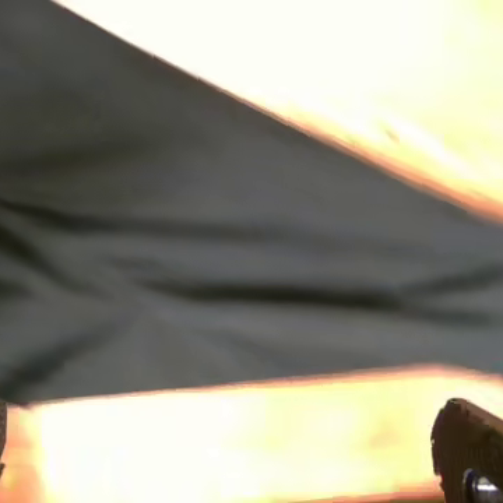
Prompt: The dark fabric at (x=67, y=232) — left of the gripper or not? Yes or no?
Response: yes

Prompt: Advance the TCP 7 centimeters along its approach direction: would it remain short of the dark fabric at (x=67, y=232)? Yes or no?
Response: yes

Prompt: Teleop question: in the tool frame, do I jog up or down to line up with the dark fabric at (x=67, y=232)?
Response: down

